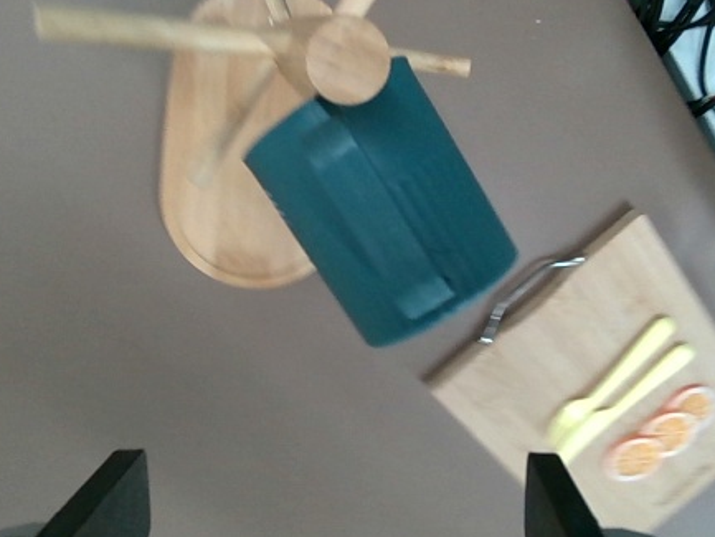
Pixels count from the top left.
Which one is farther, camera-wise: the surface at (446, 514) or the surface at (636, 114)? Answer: The surface at (446, 514)
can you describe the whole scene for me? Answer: a gripper is over a plain grey-brown surface with some kitchen items on it. there's a teal container with wooden utensils by a rounded wooden board, and a square board with a metal handle holding two yellow utensils and some orange slices. a few dark cables show in the top right corner.
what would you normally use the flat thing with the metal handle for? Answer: chopping or serving food
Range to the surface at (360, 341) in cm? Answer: 54.2 cm
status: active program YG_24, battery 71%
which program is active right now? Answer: the active program is YG_24.
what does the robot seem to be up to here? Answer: handling or sorting kitchen items
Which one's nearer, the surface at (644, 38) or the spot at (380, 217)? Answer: The spot at (380, 217)
